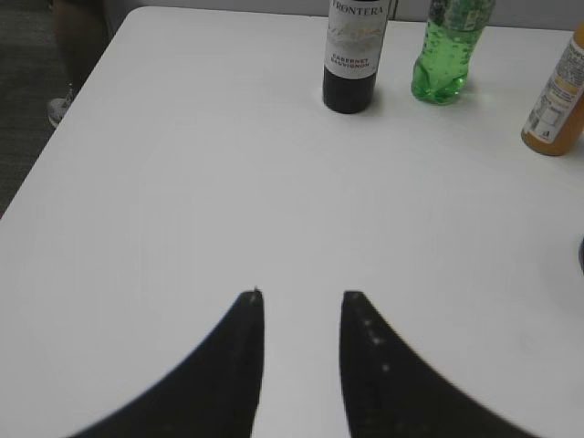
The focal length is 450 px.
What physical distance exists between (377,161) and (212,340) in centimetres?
41.2

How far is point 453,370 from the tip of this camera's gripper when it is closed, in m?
0.262

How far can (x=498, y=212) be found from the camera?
1.427ft

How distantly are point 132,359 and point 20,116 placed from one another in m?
1.646

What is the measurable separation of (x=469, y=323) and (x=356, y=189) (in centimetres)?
16.5

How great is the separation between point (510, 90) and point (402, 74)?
5.21 inches

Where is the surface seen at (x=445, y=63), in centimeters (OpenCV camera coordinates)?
(16.9, -16.1, 50.5)

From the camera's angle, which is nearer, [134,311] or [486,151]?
[134,311]

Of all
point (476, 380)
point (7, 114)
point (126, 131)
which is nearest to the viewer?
point (476, 380)

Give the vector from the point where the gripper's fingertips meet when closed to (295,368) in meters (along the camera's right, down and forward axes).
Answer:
(-0.002, 0.089, 0.219)

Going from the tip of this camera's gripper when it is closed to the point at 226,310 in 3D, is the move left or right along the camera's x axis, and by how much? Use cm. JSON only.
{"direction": "left", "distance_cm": 5.8}

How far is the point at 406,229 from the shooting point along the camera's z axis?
423mm

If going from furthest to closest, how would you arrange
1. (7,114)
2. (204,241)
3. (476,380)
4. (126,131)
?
(7,114) > (126,131) > (204,241) > (476,380)

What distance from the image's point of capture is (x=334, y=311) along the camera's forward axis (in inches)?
14.52

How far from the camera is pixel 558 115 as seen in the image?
0.448 m

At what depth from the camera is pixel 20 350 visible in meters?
0.348

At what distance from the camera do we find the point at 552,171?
0.470m

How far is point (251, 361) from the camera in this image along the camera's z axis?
96mm

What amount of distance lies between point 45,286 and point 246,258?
17.2 centimetres

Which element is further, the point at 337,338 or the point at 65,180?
the point at 65,180

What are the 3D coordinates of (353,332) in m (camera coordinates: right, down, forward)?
(0.013, 0.027, 0.098)

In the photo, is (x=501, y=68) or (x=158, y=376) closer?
(x=158, y=376)

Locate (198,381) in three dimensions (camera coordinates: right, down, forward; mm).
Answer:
(-16, 29, 76)

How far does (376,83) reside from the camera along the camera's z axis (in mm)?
574

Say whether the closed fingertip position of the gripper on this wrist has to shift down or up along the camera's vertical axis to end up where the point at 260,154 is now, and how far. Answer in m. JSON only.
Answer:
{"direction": "up", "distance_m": 0.090}

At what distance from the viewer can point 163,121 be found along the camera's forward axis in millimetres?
528

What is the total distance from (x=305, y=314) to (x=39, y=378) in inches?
8.03
